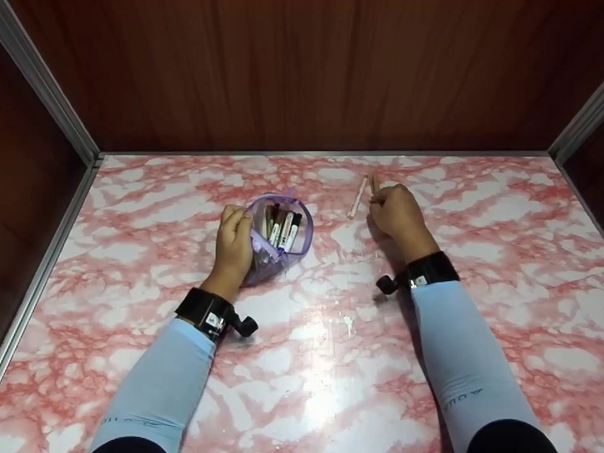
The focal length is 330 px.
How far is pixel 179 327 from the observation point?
499 millimetres

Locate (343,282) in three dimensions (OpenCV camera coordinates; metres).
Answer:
(0.078, 0.106, 0.625)

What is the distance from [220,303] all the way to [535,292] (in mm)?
569

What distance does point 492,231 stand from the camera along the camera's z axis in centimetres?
70.4

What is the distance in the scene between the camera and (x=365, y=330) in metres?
0.57

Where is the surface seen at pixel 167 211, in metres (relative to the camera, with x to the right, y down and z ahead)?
(-0.293, -0.032, 0.710)

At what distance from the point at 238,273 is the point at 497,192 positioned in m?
0.61

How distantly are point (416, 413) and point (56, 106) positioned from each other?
2.982 feet

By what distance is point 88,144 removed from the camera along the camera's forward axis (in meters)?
0.80

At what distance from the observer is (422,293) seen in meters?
0.54

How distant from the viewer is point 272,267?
59.1cm

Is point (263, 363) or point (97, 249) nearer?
point (263, 363)

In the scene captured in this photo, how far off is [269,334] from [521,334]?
0.43 metres

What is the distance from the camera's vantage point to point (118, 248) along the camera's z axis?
65.1cm

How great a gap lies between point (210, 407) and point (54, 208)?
1.879 feet

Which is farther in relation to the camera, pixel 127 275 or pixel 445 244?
pixel 445 244

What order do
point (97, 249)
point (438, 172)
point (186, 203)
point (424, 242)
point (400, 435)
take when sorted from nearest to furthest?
1. point (400, 435)
2. point (424, 242)
3. point (97, 249)
4. point (186, 203)
5. point (438, 172)

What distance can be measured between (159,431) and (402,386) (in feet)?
1.17

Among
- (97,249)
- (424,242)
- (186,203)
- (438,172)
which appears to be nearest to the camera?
(424,242)

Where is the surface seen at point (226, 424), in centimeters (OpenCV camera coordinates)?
(-11.3, 29.4, 48.5)

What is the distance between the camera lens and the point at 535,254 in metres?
0.68

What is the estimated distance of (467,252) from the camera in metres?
0.67

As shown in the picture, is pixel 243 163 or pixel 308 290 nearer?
pixel 308 290
